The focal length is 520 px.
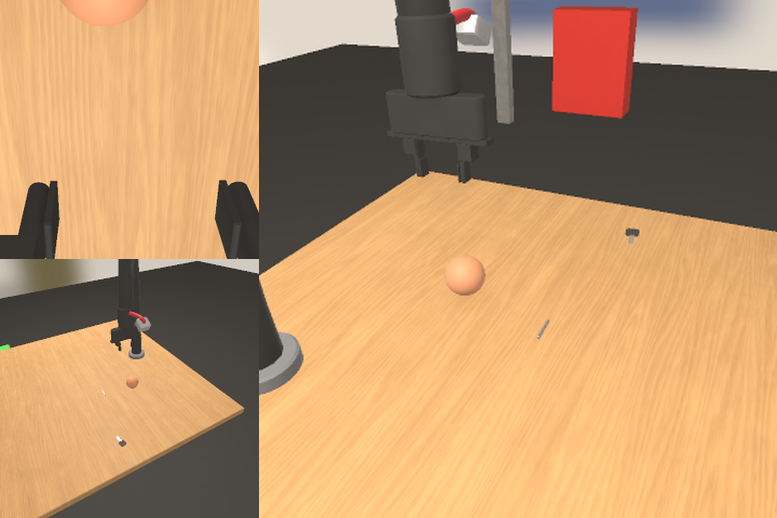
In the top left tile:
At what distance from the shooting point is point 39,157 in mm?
382

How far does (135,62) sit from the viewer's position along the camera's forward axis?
348 mm

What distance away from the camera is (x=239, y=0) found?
332 mm

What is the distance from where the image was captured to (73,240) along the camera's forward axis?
16.83 inches

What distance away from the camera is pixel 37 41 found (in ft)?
1.099

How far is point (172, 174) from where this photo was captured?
400 millimetres

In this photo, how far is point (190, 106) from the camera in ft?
1.212

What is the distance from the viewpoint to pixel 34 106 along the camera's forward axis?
14.18 inches

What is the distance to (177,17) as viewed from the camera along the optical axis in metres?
0.334
